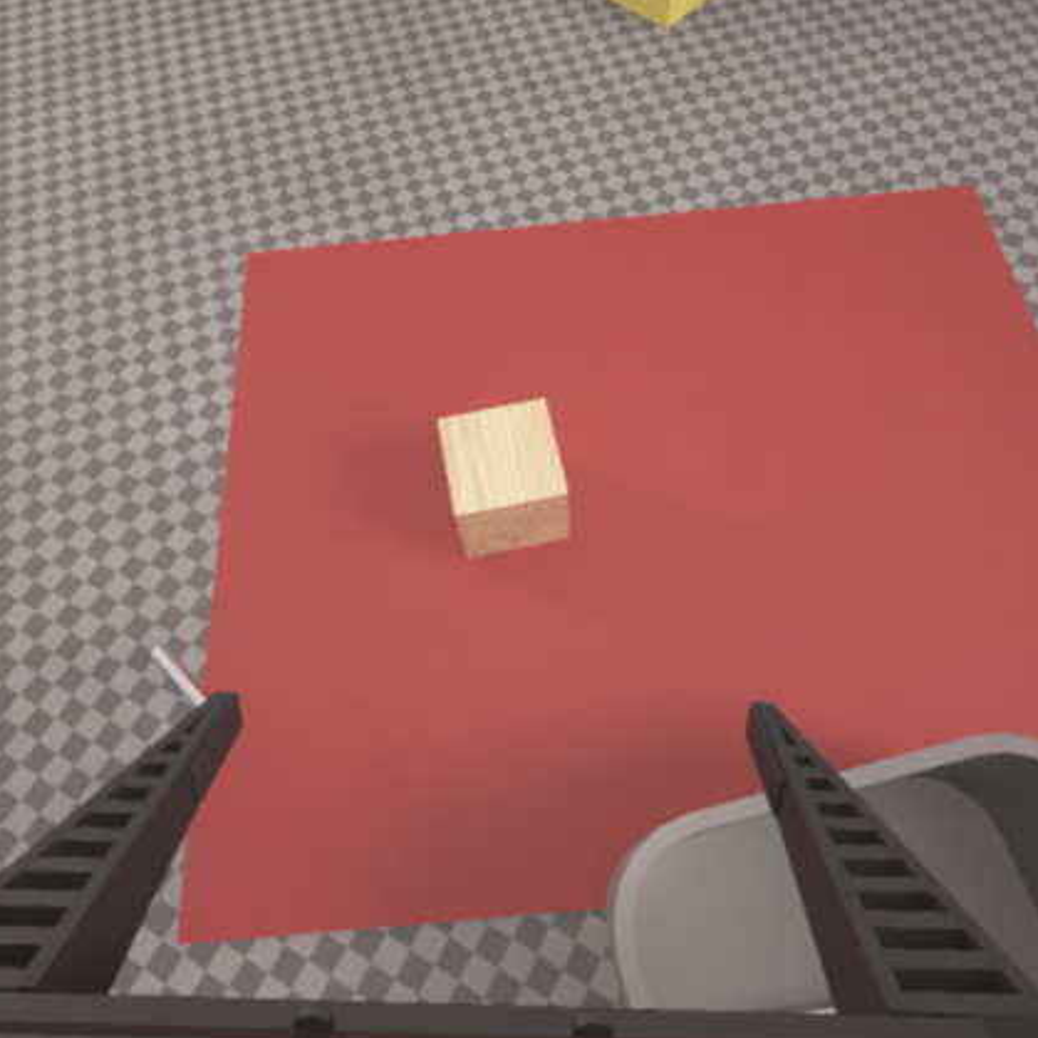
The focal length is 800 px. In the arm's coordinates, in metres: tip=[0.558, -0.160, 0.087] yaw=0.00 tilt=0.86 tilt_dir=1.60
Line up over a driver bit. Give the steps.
Driver bit: at (179, 675)
Going straight down, the gripper lands at: (524, 782)
Gap right in the image: about -0.132 m
Gap up in the image: about 0.037 m
Image right, in the arm's axes = (cos(yaw), sin(yaw)) = (cos(0.00), sin(0.00)) = (1.000, 0.000)
Image up, in the arm's axes = (-sin(yaw), cos(yaw)) = (0.000, 1.000)
Move = gap right * image right + gap up * image up = -0.132 * (1.000, 0.000) + 0.037 * (0.000, 1.000) = (-0.132, 0.037) m
New position = tip + move = (0.558, -0.160) + (-0.132, 0.037) = (0.426, -0.123) m
Distance to move = sqrt((-0.132)^2 + 0.037^2) = 0.137 m
Lined up already (within 0.02 m)? 0.137 >= 0.02, so no
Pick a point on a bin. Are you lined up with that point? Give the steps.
Bin: at (994, 858)
Going straight down, the gripper lands at: (524, 782)
Gap right in the image: about 0.158 m
Gap up in the image: about -0.022 m
Image right, in the arm's axes = (cos(yaw), sin(yaw)) = (cos(0.00), sin(0.00)) = (1.000, 0.000)
Image up, in the arm's axes = (-sin(yaw), cos(yaw)) = (0.000, 1.000)
Move = gap right * image right + gap up * image up = 0.158 * (1.000, 0.000) + (-0.022) * (0.000, 1.000) = (0.158, -0.022) m
New position = tip + move = (0.558, -0.160) + (0.158, -0.022) = (0.716, -0.182) m
Distance to move = sqrt(0.158^2 + (-0.022)^2) = 0.160 m
Lined up (within 0.02 m)? 0.160 >= 0.02, so no
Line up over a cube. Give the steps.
Cube: at (504, 476)
Going straight down, the gripper lands at: (524, 782)
Gap right in the image: about -0.007 m
Gap up in the image: about 0.102 m
Image right, in the arm's axes = (cos(yaw), sin(yaw)) = (cos(0.00), sin(0.00)) = (1.000, 0.000)
Image up, in the arm's axes = (-sin(yaw), cos(yaw)) = (0.000, 1.000)
Move = gap right * image right + gap up * image up = -0.007 * (1.000, 0.000) + 0.102 * (0.000, 1.000) = (-0.007, 0.102) m
New position = tip + move = (0.558, -0.160) + (-0.007, 0.102) = (0.551, -0.058) m
Distance to move = sqrt((-0.007)^2 + 0.102^2) = 0.102 m
Lined up already (within 0.02 m)? 0.102 >= 0.02, so no
